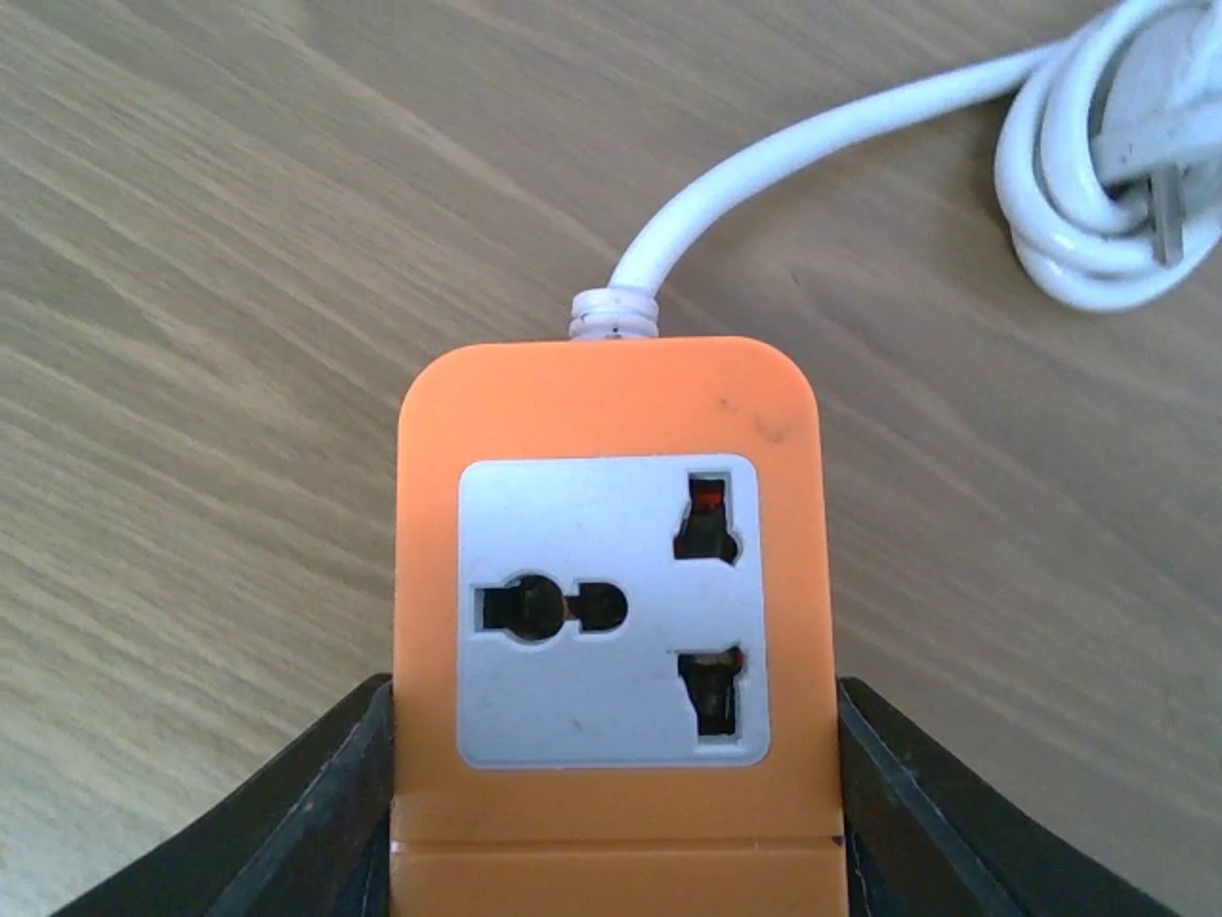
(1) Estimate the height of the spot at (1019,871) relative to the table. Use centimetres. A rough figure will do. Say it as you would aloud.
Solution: eight centimetres
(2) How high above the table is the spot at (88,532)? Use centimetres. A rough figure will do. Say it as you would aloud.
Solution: zero centimetres
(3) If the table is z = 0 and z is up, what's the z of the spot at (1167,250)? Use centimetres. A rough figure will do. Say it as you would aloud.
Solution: two centimetres
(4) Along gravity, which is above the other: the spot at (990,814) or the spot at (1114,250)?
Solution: the spot at (990,814)
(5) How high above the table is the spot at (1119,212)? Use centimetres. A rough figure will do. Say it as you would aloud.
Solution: two centimetres
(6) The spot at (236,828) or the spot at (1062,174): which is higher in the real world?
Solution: the spot at (236,828)
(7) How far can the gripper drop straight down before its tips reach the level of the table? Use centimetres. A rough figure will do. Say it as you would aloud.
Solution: three centimetres
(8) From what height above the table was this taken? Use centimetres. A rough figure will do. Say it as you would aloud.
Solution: thirteen centimetres
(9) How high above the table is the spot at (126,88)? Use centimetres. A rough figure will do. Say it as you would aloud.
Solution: zero centimetres
